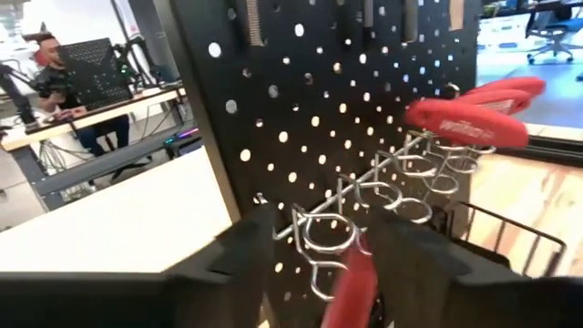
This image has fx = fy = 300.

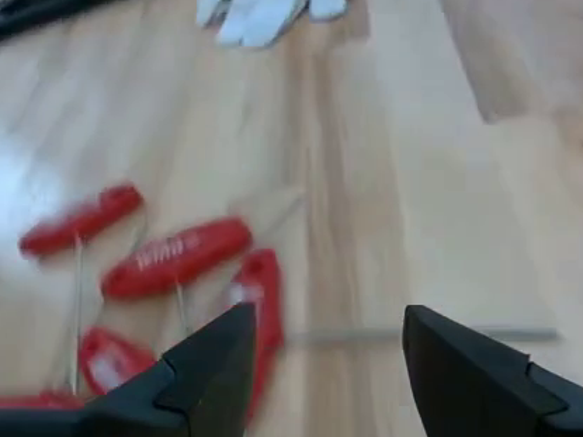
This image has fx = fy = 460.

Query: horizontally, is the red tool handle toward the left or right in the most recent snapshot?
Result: left
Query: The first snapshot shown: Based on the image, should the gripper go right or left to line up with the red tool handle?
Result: right
